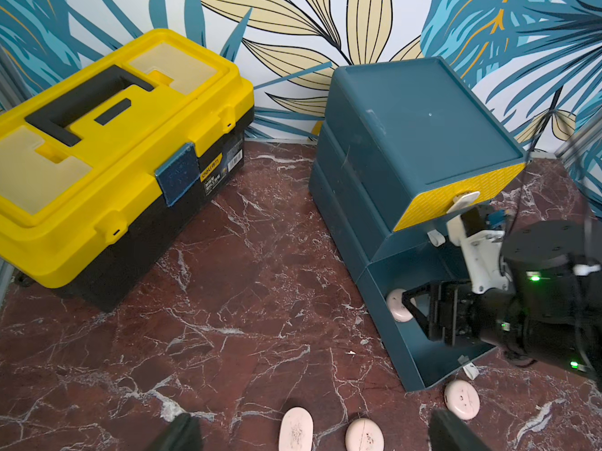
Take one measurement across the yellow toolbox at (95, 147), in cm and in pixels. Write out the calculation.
Real size ≈ 34.3 cm
Endpoints: (0, 255), (190, 41)
Size in pixels = sqrt((190 - 0)^2 + (255 - 41)^2) = 286 px
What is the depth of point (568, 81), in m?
0.648
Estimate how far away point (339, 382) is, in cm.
43.0
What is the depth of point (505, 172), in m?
0.375
